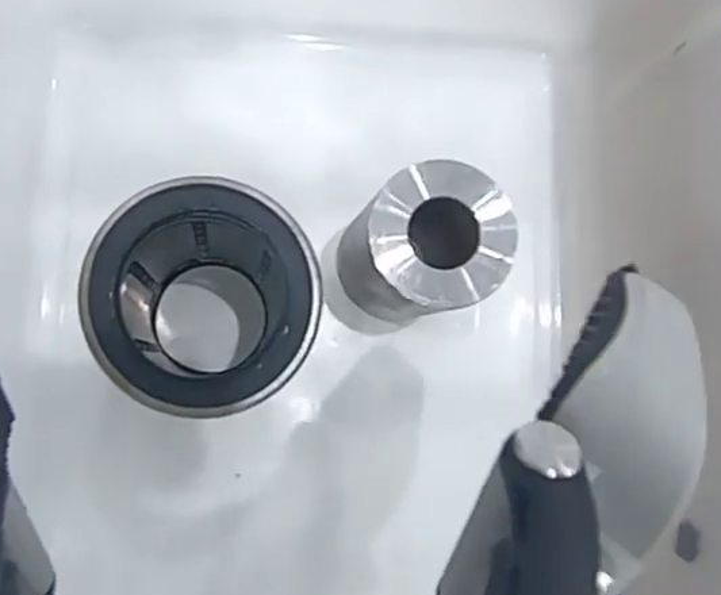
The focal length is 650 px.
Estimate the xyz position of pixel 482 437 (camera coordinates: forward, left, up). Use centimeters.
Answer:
(21.1, -3.6, -4.5)

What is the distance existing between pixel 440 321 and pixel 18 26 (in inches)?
6.33

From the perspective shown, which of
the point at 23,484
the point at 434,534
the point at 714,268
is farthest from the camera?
the point at 434,534

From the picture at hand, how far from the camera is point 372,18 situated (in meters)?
0.208

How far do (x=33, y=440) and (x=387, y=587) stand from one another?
0.386 ft

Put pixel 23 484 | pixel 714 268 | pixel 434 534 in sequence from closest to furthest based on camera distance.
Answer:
pixel 714 268 < pixel 23 484 < pixel 434 534

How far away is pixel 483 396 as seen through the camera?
21.2 centimetres

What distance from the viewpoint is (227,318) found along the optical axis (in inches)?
7.87

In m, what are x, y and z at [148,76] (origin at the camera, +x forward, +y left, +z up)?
(0.202, 0.071, 0.072)

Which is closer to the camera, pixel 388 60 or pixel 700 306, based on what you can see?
pixel 700 306

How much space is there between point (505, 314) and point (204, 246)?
4.03 inches

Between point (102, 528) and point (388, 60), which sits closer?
point (102, 528)

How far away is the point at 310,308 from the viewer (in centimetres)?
13.5

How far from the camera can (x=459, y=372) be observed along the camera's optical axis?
0.211 metres

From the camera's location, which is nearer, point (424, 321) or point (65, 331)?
point (65, 331)

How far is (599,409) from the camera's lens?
0.307 feet

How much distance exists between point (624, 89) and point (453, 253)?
80mm

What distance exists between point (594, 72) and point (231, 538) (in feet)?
0.610

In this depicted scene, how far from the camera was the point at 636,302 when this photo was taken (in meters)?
0.100

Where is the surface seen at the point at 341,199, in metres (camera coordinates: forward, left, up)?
(0.210, 0.008, 0.031)

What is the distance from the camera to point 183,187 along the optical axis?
0.134 metres

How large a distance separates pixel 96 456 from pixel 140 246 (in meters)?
0.087

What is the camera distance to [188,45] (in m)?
0.205
